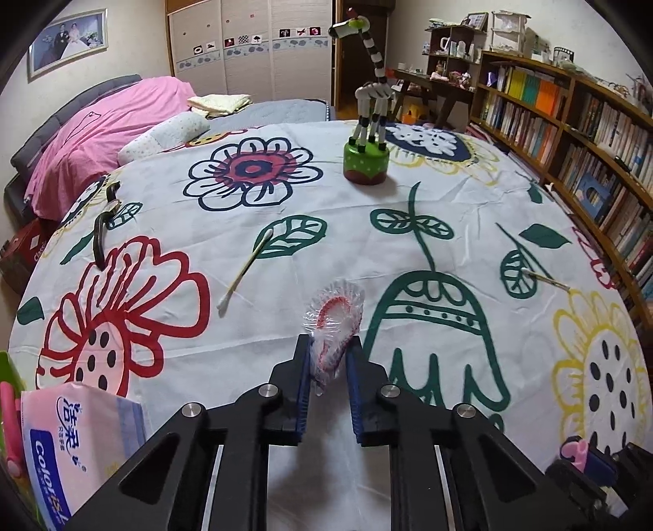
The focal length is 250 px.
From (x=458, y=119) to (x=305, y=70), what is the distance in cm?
222.9

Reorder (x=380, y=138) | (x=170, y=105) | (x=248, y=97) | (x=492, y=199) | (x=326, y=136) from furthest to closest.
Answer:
1. (x=248, y=97)
2. (x=170, y=105)
3. (x=326, y=136)
4. (x=492, y=199)
5. (x=380, y=138)

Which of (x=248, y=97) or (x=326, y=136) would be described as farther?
(x=248, y=97)

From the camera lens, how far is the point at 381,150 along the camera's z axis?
21.3 cm

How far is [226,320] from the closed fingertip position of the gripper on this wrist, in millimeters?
60

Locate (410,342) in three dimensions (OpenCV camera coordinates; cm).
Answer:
(4.7, 3.7, 13.4)

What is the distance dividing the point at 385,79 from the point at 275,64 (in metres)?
3.486

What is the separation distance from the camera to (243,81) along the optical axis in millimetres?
2489

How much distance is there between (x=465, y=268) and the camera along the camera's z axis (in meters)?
0.167

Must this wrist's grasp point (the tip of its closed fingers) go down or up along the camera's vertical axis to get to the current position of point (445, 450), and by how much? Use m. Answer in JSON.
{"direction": "down", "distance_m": 0.020}

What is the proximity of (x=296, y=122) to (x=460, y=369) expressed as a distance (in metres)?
1.668

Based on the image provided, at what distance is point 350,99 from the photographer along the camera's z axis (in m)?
3.263

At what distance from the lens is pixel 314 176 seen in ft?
0.758

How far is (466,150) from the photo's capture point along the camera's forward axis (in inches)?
12.25

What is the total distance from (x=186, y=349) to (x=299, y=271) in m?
0.086

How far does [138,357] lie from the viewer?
0.118 m

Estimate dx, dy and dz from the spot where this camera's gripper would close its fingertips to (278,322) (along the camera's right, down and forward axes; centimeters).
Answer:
(-2.8, -0.9, 0.8)

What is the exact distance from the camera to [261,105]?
1.766 metres

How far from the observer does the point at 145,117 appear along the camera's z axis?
104.9 centimetres

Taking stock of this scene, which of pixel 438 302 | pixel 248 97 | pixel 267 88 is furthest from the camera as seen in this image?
pixel 267 88

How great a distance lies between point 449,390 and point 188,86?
2816 millimetres

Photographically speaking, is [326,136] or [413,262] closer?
[413,262]

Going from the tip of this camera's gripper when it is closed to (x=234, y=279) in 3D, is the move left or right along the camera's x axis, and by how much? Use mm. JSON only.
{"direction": "left", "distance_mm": 60}

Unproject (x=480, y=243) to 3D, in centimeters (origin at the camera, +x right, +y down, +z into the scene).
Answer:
(13.0, -2.9, 18.4)

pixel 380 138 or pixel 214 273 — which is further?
pixel 380 138

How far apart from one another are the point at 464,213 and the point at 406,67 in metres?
3.720

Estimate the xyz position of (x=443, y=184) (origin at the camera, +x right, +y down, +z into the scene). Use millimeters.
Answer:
(125, -100, 238)
